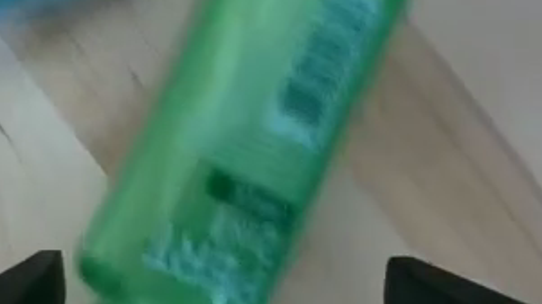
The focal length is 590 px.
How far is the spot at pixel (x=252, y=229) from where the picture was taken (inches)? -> 4.0
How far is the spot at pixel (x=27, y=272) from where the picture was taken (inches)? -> 3.5
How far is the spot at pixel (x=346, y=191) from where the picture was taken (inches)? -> 5.4
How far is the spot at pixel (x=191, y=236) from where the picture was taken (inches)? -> 3.9
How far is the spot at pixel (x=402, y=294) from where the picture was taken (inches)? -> 4.2
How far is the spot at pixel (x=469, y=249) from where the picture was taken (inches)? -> 5.6
